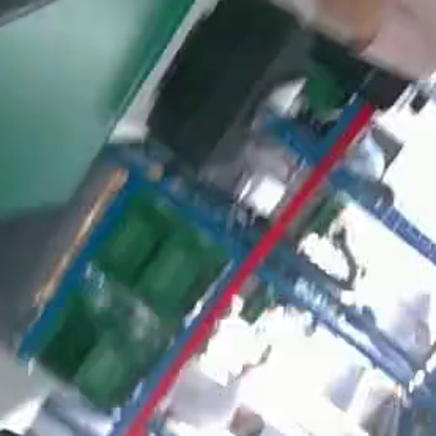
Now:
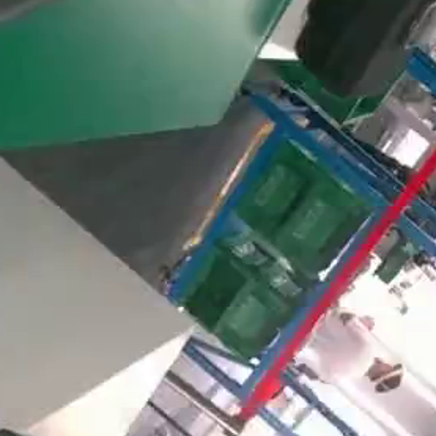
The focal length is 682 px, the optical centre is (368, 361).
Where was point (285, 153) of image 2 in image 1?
[142, 203]
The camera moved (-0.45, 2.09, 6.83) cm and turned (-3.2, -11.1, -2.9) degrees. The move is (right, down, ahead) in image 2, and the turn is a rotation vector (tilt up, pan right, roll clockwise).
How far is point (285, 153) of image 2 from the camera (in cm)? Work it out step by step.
In image 1: (142, 203)
Lens distortion: small
With the camera's turn undone = (142, 203) rotated by (3.2, 11.1, 2.9) degrees = (288, 162)
Parallax in y = 162 - 153 = 9 px, too small to triangulate
Depth ≈ 283.6 cm
